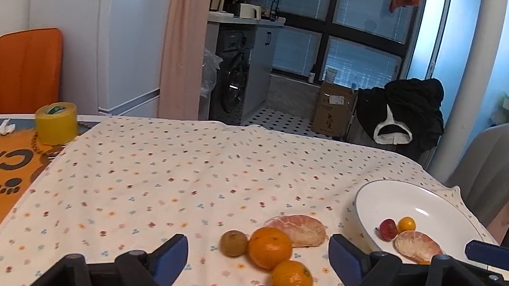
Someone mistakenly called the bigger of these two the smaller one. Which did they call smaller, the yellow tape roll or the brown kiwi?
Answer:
the yellow tape roll
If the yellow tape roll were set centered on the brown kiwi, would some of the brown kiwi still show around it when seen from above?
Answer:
no
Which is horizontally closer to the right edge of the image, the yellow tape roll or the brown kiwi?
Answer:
the brown kiwi
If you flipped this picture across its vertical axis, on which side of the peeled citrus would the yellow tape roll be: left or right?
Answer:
right
